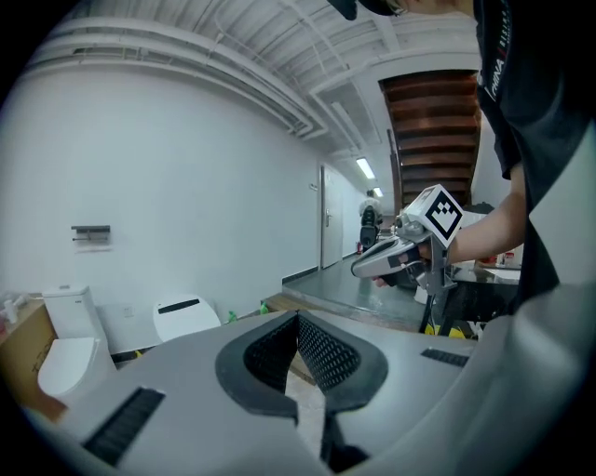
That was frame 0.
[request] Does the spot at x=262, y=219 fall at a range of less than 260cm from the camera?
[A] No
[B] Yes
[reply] [B]
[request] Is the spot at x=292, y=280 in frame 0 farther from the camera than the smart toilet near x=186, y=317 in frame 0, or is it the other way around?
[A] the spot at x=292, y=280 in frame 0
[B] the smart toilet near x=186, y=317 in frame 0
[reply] [A]
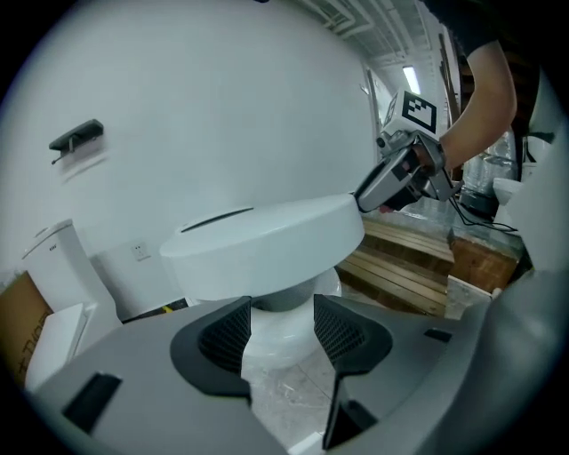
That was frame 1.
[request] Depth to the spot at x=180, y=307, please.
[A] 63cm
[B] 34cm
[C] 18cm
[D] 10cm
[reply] [A]
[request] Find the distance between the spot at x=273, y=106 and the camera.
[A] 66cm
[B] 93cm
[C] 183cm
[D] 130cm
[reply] [A]
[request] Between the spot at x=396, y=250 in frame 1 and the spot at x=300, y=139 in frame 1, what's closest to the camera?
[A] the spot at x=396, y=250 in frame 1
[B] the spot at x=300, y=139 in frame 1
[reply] [A]
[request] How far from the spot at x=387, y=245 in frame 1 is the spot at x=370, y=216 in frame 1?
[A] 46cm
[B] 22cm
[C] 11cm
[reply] [A]
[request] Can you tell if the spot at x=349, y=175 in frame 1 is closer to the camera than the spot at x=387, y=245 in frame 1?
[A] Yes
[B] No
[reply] [B]
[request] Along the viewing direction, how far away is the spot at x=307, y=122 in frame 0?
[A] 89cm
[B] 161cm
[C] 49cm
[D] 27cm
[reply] [B]
